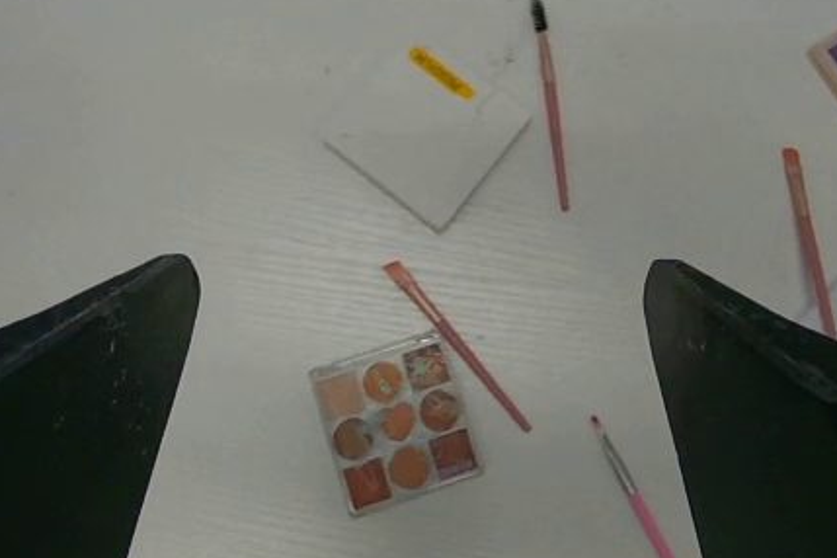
To bring the warm-toned palette into the middle of the view after focusing on the low pencil at column 652, row 525, should I tell the operator to pan right or left? left
Using the usual image convention with the origin at the top-left corner, which has a smaller row index: the slanted pencil at column 457, row 344 or the dark-tipped pencil at column 553, row 108? the dark-tipped pencil
Of the warm-toned palette or the dark-tipped pencil at column 553, row 108, which one would someone be wrong to call the one on the left in this photo? the dark-tipped pencil
If someone pokes the left side of the slanted pencil at column 457, row 344 from the camera's perspective, does it slide farther or closer with respect to the low pencil at column 652, row 525? closer
If the gripper is at the image centre, which way, right or left, must it move in the image to reach the dark-tipped pencil at column 553, row 108? right
If you scatter-plot the objects' pixel coordinates on matplotlib's default y-up axes without inverting them, which of the warm-toned palette or the dark-tipped pencil at column 553, row 108 is plotted lower? the dark-tipped pencil
